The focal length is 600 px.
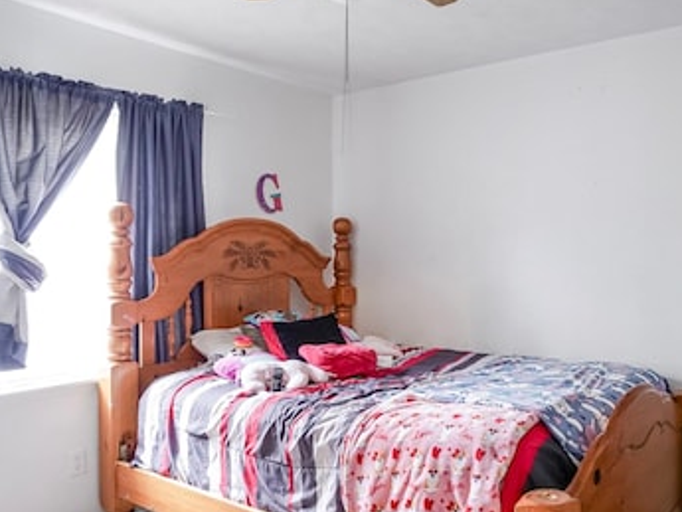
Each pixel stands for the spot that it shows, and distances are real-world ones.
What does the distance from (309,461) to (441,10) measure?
83.2 inches

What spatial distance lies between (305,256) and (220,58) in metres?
1.25

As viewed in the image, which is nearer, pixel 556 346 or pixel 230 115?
pixel 556 346

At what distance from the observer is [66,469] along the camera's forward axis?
122 inches

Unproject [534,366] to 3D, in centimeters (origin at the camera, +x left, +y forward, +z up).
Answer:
(-97, 286, -55)

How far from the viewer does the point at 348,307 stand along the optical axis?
4.20 m

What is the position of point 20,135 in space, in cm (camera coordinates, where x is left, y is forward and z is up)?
(136, 300, 51)

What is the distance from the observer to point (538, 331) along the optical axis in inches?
129

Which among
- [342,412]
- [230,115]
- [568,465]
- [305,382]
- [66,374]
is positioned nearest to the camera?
[568,465]

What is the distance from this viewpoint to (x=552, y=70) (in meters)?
3.29

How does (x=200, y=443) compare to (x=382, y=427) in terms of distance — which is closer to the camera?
(x=382, y=427)

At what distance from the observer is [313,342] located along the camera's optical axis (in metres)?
3.25

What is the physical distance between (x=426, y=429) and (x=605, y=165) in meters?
1.93

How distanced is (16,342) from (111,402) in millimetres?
478

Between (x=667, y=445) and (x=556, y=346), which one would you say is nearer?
(x=667, y=445)

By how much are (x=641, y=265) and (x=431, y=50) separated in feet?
5.44

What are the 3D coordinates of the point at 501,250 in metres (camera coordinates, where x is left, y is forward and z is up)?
(-0.96, 3.50, 0.04)

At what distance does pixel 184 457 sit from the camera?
2738 millimetres

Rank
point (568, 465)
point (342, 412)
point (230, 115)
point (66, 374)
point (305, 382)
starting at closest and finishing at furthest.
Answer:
point (568, 465) → point (342, 412) → point (305, 382) → point (66, 374) → point (230, 115)

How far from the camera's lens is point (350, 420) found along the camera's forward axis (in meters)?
2.14

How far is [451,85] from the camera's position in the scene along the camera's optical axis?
12.4 feet

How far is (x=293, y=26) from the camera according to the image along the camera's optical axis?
3.21 meters

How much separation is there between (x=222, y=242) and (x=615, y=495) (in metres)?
2.49
